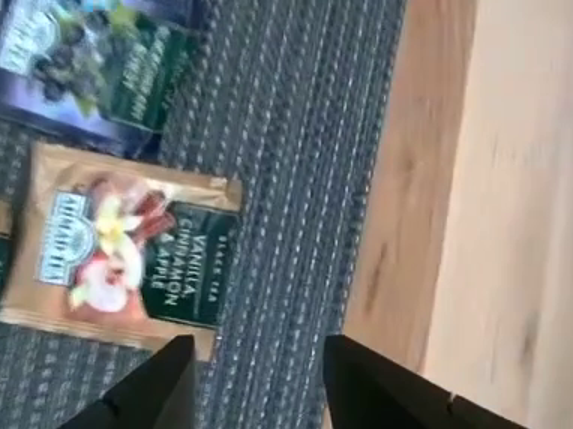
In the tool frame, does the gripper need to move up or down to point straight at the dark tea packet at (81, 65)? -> up
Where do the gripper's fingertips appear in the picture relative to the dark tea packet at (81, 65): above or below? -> below
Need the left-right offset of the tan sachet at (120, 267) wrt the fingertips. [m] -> left by 0.048 m
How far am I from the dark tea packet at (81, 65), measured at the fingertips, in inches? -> 5.4 in
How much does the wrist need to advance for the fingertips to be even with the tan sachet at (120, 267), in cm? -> 7.1 cm
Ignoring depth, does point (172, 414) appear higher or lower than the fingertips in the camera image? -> lower
